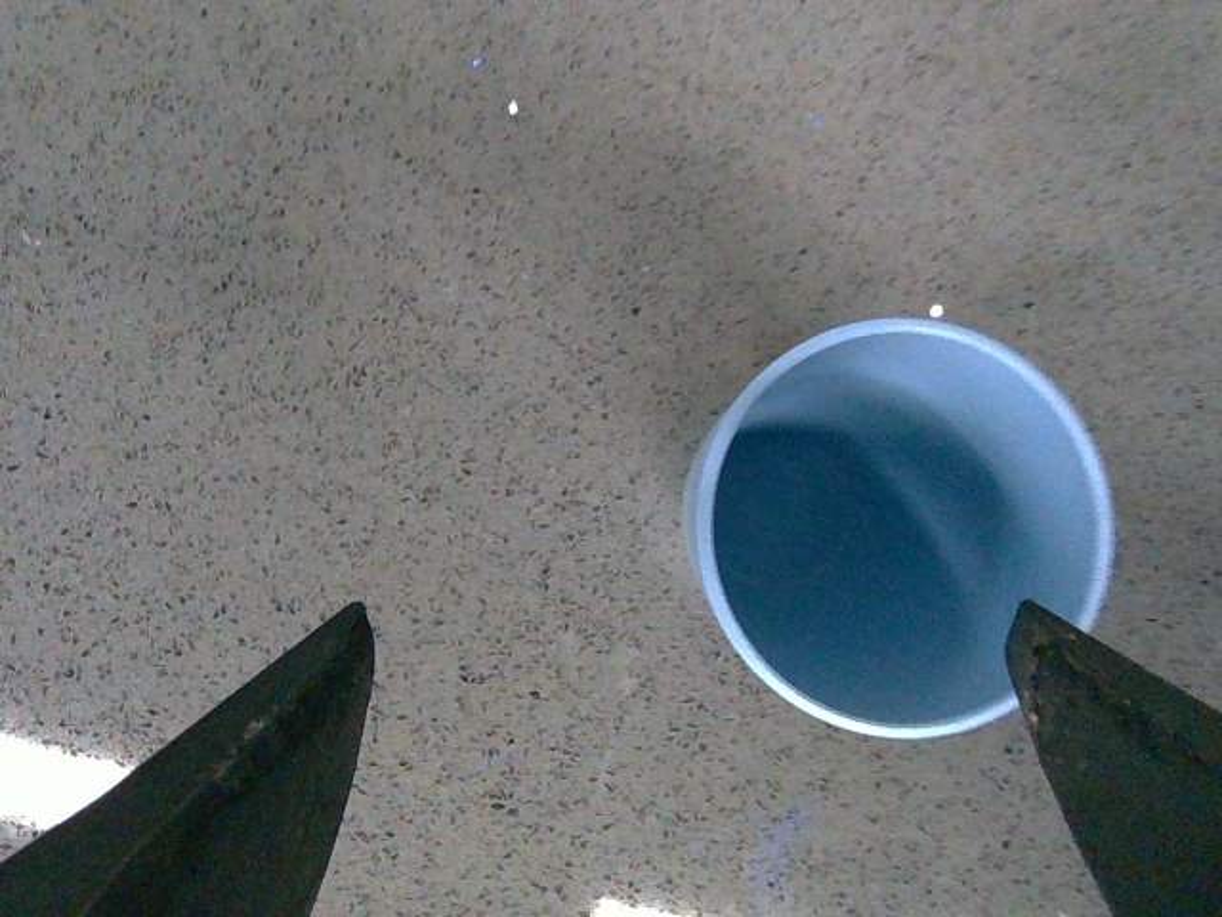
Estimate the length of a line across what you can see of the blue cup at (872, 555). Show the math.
True size ~ 7.9 cm
Opposite edges: (759, 675), (1043, 376)
Size in pixels = sqrt((1043 - 759)**2 + (675 - 376)**2) = 412 px
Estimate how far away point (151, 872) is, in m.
0.059
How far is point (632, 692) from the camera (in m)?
0.235
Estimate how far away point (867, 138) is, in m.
0.256
